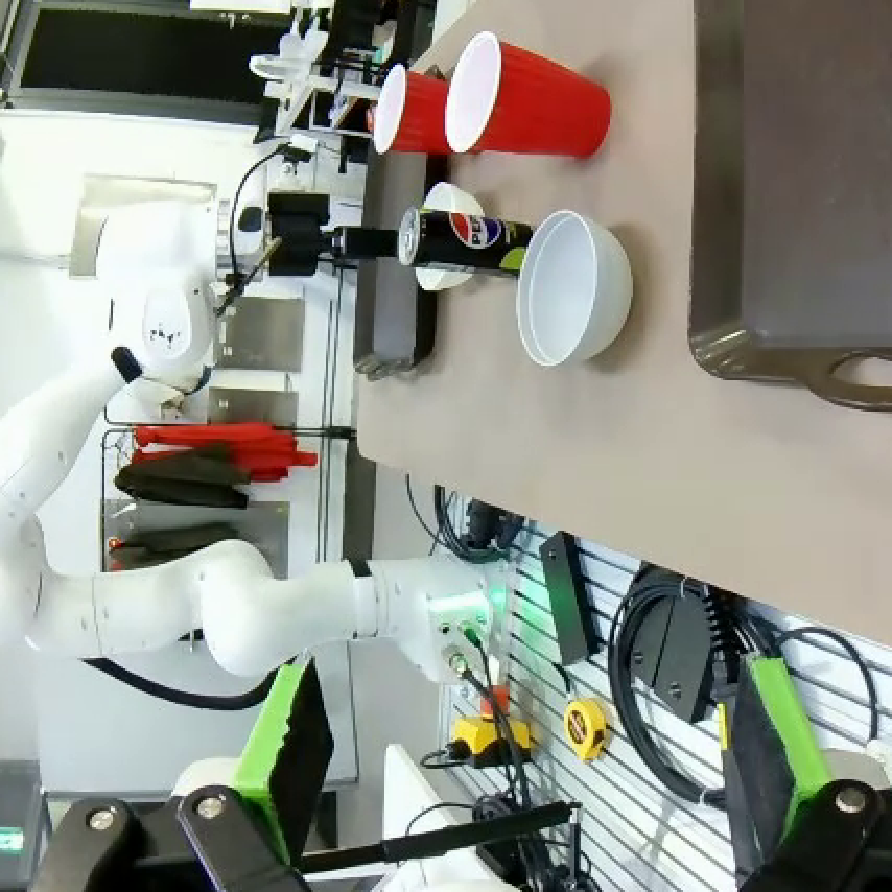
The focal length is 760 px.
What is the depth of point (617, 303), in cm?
49.8
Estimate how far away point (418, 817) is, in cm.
107.3
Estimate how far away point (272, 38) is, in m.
3.59
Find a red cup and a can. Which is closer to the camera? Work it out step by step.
Red cup: pixel (521, 103), depth ≈ 51.1 cm
Can: pixel (441, 239), depth ≈ 60.9 cm
Comparison: 51.1 < 60.9
Answer: red cup
